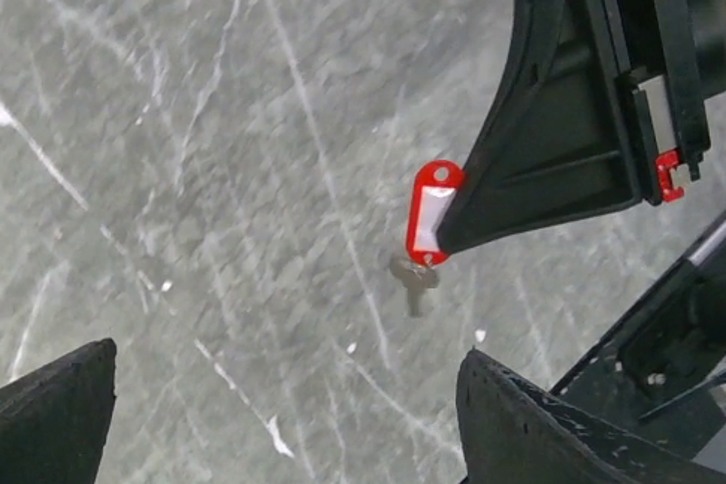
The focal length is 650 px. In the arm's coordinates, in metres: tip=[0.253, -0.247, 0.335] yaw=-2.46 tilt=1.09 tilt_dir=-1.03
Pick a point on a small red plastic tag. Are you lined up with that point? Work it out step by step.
Small red plastic tag: at (436, 181)
Where the gripper would land if lowered vertically: (190, 387)
Offset right in the image ≈ 0.085 m
Offset up in the image ≈ 0.082 m
Image right, in the arm's axes = (cos(yaw), sin(yaw)) = (cos(-2.46), sin(-2.46)) = (-0.777, -0.630)
Image up, in the arm's axes = (-sin(yaw), cos(yaw)) = (0.630, -0.777)
Move = offset right × image right + offset up × image up = 0.085 × (-0.777, -0.630) + 0.082 × (0.630, -0.777) = (-0.014, -0.117) m
Goal = tip + move = (0.253, -0.247) + (-0.014, -0.117) = (0.239, -0.364) m
Distance to move = √((-0.014)² + (-0.117)²) = 0.118 m
Lined up (within 0.02 m)? 0.118 ≥ 0.02, so no
